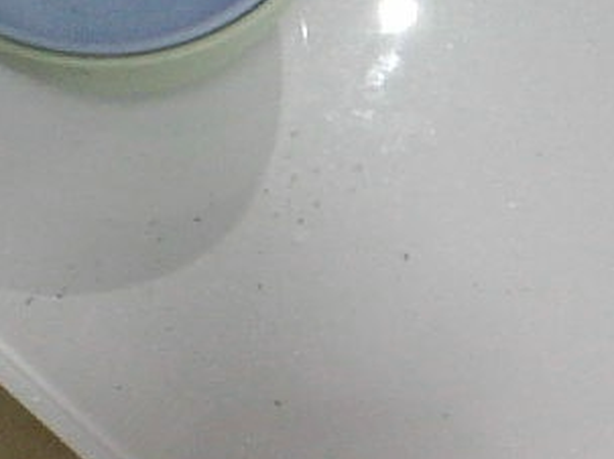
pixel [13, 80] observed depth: 32.2 centimeters
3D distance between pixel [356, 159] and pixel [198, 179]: 5.1 centimeters
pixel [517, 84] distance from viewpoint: 33.8 centimeters
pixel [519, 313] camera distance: 31.2 centimeters
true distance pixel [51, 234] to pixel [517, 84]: 15.9 centimeters
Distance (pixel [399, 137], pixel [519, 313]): 6.8 centimeters
